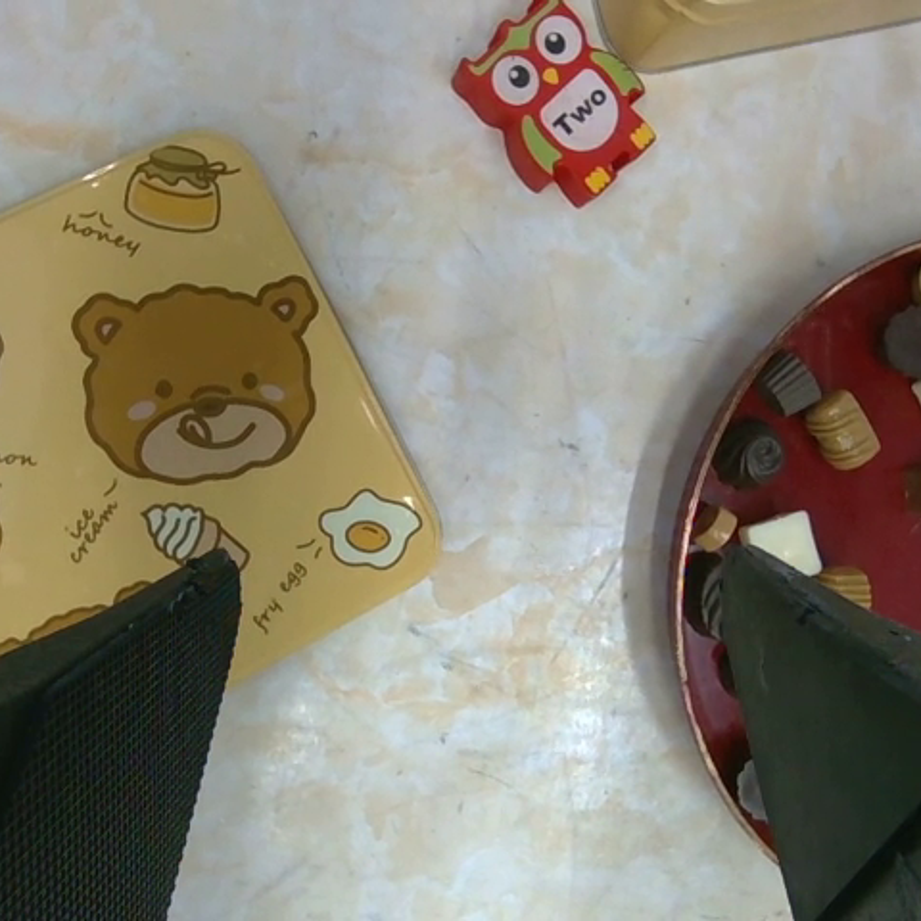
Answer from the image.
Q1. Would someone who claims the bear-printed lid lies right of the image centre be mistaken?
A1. yes

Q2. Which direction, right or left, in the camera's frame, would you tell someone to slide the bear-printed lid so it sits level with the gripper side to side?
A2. right

